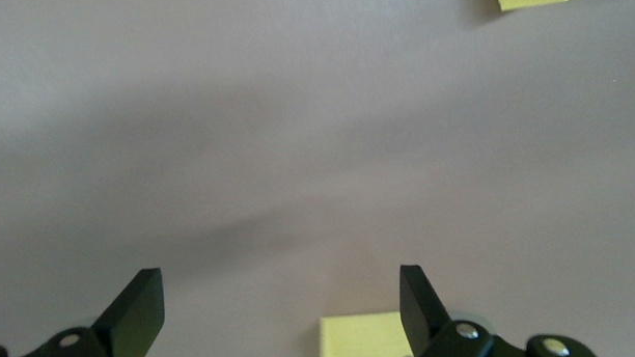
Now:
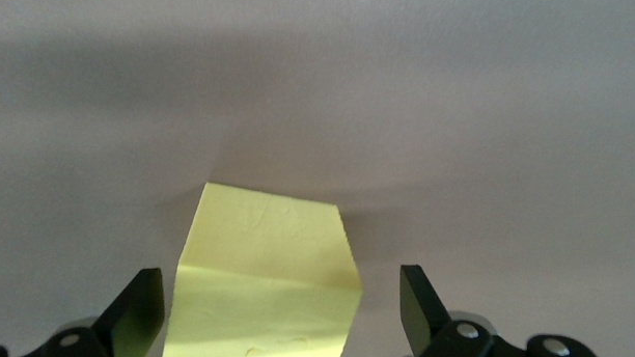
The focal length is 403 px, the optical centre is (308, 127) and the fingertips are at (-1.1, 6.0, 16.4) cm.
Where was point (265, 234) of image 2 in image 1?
[369, 347]
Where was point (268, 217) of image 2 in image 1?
[367, 334]
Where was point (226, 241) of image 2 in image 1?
out of view
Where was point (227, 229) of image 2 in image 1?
[345, 350]
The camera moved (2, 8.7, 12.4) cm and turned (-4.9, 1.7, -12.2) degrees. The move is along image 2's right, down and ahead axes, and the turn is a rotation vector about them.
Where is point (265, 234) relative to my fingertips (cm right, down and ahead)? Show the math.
Match in image 1: (369, 347)
Lens distortion: small
With the camera's turn undone = (369, 347) rotated by (4.9, -1.7, 12.2) degrees = (312, 310)
Shift in y = 310 − 234 = 76 px
Pixels from centre = 310 − 127 = 183 px
Depth = (focal length × move down − pixels from centre × move ahead) / shift = (403 × 8.7 − 183 × 12.4) / 76 = (3506.1 − 2269.2) / 76 = 1236.9 / 76 = 16.3 cm
Right of the camera = (x − centre x) × depth / focal length = (265 − 308) × 16.3 / 403 = -1.7 cm
Down from the camera = (y − centre y) × depth / focal length = (234 − 127) × 16.3 / 403 = 4.3 cm
From the fingertips = (right, down, depth) − fingertips = (-1.7, 4.3, 16.3) − (-1.1, 6.0, 16.4) = (-0.6, -1.7, -0.1) cm
Between the fingers? maybe
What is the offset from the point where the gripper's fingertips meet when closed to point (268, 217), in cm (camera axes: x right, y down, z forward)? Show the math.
Match in image 1: (367, 334)
Lens distortion: small
With the camera's turn undone = (367, 334) rotated by (4.9, -1.7, 12.2) degrees = (313, 298)
Shift in y = 298 − 217 = 81 px
Pixels from centre = 298 − 127 = 171 px
Depth = (focal length × move down − pixels from centre × move ahead) / shift = (403 × 8.7 − 171 × 12.4) / 81 = (3506.1 − 2120.4) / 81 = 1385.7 / 81 = 17.1 cm
Right of the camera = (x − centre x) × depth / focal length = (268 − 308) × 17.1 / 403 = -1.7 cm
Down from the camera = (y − centre y) × depth / focal length = (217 − 127) × 17.1 / 403 = 3.8 cm
From the fingertips = (right, down, depth) − fingertips = (-1.7, 3.8, 17.1) − (-1.1, 6.0, 16.4) = (-0.6, -2.2, 0.7) cm
Between the fingers? no
